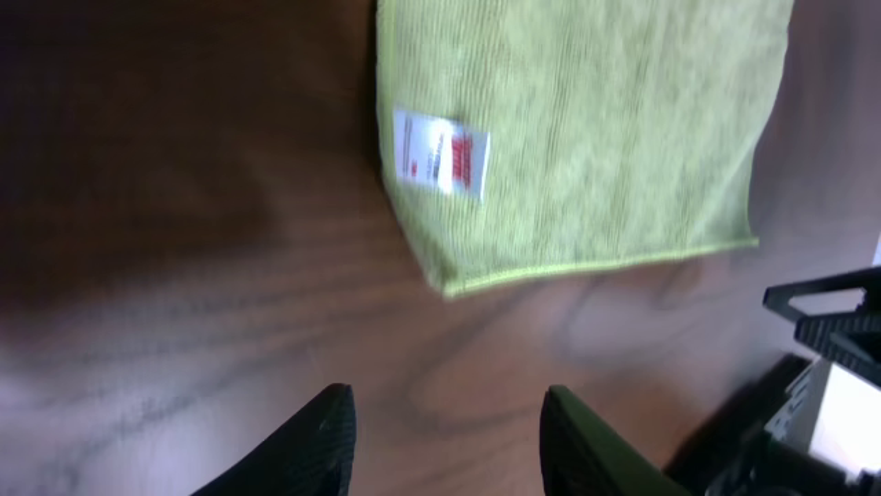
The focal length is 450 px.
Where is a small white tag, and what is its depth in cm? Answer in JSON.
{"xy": [442, 150], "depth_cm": 15.3}
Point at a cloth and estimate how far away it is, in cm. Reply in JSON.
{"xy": [616, 90], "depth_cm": 20.7}
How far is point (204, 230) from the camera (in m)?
0.116
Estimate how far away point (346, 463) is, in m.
0.090
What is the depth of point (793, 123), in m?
0.360
